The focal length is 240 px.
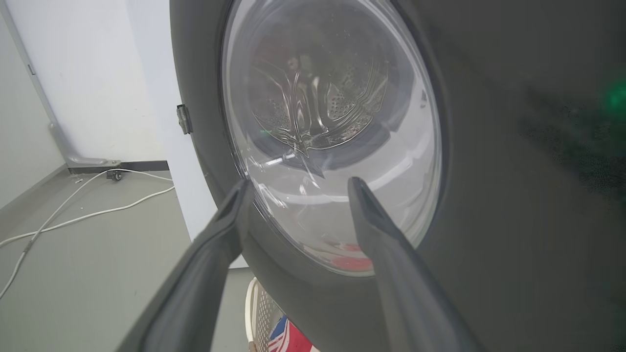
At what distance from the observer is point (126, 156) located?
1.054 m

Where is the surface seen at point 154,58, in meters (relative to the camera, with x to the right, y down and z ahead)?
(-0.237, -0.172, 0.361)

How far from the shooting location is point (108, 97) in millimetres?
918

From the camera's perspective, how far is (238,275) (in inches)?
25.37

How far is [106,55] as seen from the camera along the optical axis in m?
0.842

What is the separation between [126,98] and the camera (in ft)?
3.049

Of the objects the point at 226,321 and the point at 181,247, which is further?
the point at 181,247

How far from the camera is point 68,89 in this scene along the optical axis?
0.882m

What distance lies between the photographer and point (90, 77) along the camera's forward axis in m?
0.872

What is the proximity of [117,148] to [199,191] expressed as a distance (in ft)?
2.698

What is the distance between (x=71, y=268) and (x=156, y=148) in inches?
21.16

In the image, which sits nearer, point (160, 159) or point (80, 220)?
point (80, 220)

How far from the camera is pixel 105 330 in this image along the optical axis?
521mm

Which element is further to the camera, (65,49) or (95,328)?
(65,49)

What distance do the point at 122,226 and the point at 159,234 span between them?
0.154 m

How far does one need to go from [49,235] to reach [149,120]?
0.517 meters

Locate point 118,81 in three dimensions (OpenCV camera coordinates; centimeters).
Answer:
(-73.2, -34.1, 89.4)
